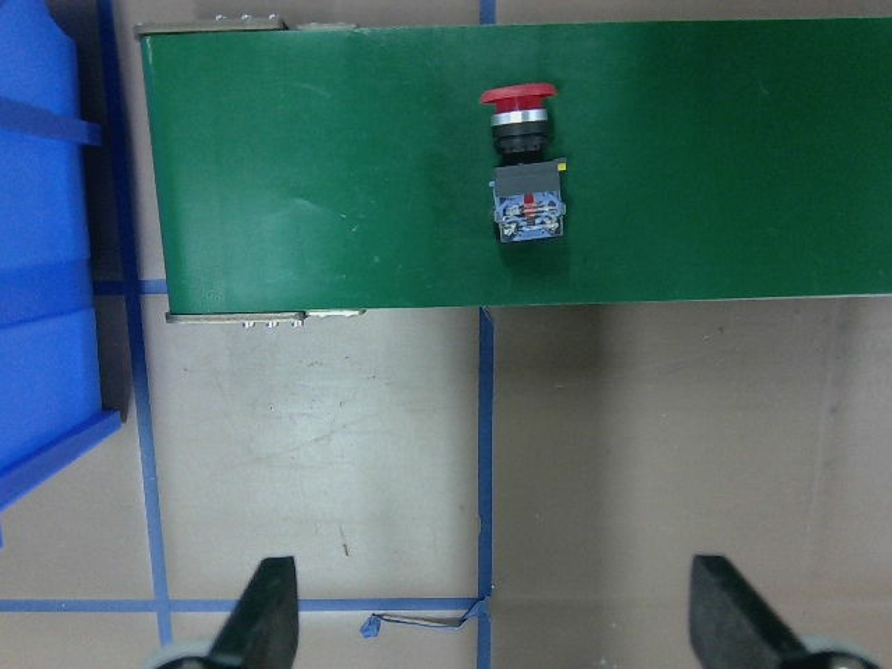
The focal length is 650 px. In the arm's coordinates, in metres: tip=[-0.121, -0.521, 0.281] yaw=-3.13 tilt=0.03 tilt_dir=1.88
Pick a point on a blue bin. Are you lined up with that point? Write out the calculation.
Blue bin: pixel (53, 418)
Where the gripper would land: (467, 361)
Error right in the image: about -0.251 m
Error up in the image: about -0.019 m
Image right, in the arm's axes = (cos(yaw), sin(yaw)) = (cos(-3.13), sin(-3.13)) = (-1.000, -0.012)
Image up, in the arm's axes = (-sin(yaw), cos(yaw)) = (0.012, -1.000)
Move = error right * image right + error up * image up = -0.251 * (-1.000, -0.012) + (-0.019) * (0.012, -1.000) = (0.251, 0.022) m
Goal = tip + move = (-0.121, -0.521) + (0.251, 0.022) = (0.130, -0.499) m
Distance to move = sqrt(0.251^2 + 0.022^2) = 0.252 m
Lined up (within 0.02 m)? 0.252 >= 0.02, so no
